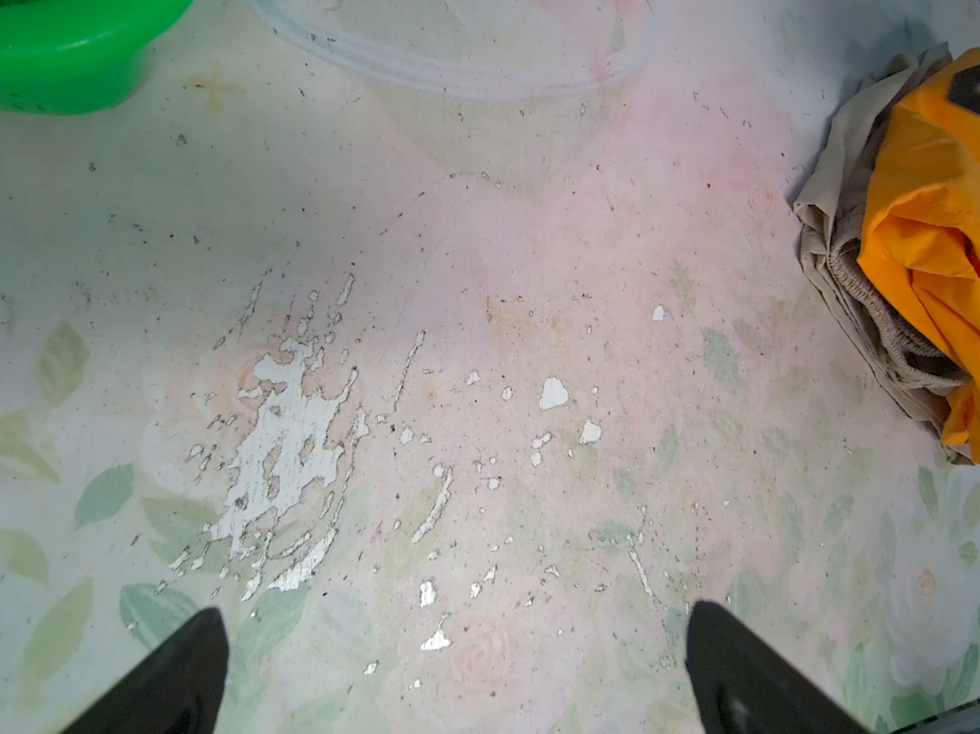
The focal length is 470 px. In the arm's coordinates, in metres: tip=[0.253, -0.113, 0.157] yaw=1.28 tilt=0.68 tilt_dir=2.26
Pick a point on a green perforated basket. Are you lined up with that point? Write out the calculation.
Green perforated basket: at (20, 42)
Where the gripper would land if it went straight down: (325, 489)
Offset right in the picture ≈ -0.090 m
Offset up in the picture ≈ 0.123 m
Picture right, in the arm's axes = (cos(yaw), sin(yaw)) = (cos(1.28), sin(1.28)) = (0.287, 0.958)
Picture up, in the arm's axes = (-sin(yaw), cos(yaw)) = (-0.958, 0.287)
Move = offset right × picture right + offset up × picture up = -0.090 × (0.287, 0.958) + 0.123 × (-0.958, 0.287) = (-0.144, -0.051) m
Goal = tip + move = (0.253, -0.113) + (-0.144, -0.051) = (0.109, -0.164) m
Distance to move = √((-0.144)² + (-0.051)²) = 0.153 m
Lined up (within 0.02 m)? 0.153 ≥ 0.02, so no
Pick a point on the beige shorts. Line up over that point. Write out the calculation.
Beige shorts: at (840, 238)
Where the gripper would land if it went straight down: (325, 489)
Offset right in the picture ≈ 0.389 m
Offset up in the picture ≈ 0.156 m
Picture right, in the arm's axes = (cos(yaw), sin(yaw)) = (cos(1.28), sin(1.28)) = (0.287, 0.958)
Picture up, in the arm's axes = (-sin(yaw), cos(yaw)) = (-0.958, 0.287)
Move = offset right × picture right + offset up × picture up = 0.389 × (0.287, 0.958) + 0.156 × (-0.958, 0.287) = (-0.038, 0.417) m
Goal = tip + move = (0.253, -0.113) + (-0.038, 0.417) = (0.215, 0.304) m
Distance to move = √((-0.038)² + 0.417²) = 0.419 m
Lined up to begin with (within 0.02 m)? 0.419 ≥ 0.02, so no
